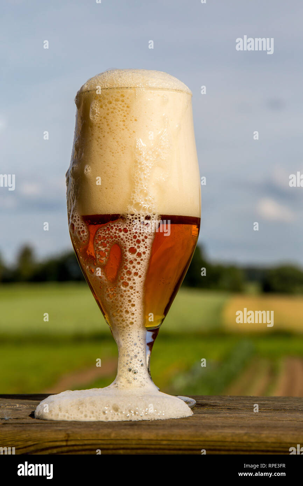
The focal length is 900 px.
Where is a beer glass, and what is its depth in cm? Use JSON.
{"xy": [130, 230], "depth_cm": 45.5}
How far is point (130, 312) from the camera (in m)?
0.46
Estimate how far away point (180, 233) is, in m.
0.47
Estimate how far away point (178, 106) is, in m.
0.48
